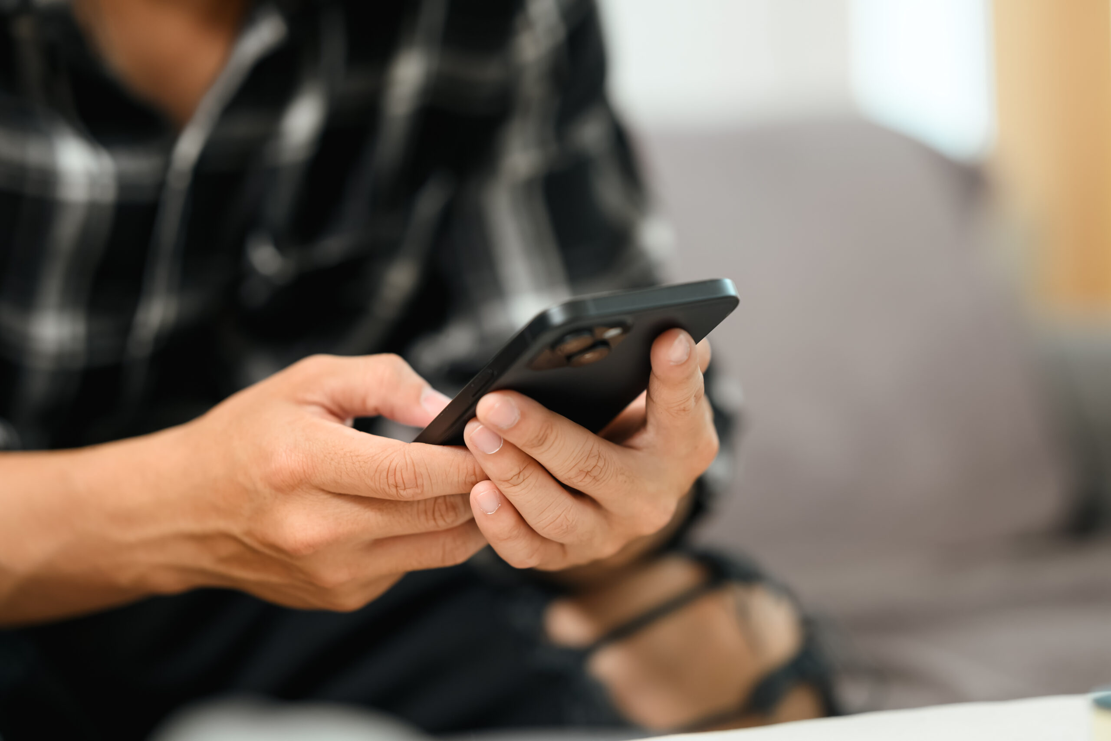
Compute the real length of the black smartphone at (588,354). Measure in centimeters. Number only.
13.8
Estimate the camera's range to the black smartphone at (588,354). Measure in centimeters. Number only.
43.6
